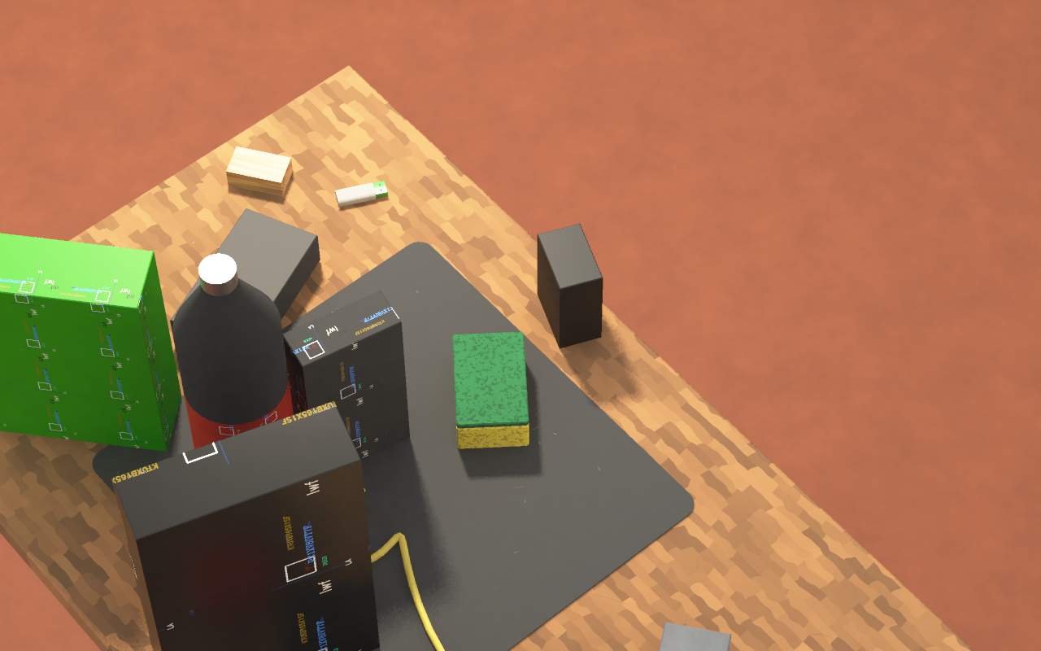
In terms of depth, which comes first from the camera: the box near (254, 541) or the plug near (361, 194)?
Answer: box
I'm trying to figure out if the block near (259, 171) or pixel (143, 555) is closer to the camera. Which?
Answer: pixel (143, 555)
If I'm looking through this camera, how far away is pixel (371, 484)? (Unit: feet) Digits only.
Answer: 7.9
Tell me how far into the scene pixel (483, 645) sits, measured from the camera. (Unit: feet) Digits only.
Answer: 7.6
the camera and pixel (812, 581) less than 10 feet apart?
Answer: Yes.
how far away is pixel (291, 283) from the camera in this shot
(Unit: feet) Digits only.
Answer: 8.2
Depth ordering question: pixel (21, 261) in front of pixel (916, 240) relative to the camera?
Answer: Yes.
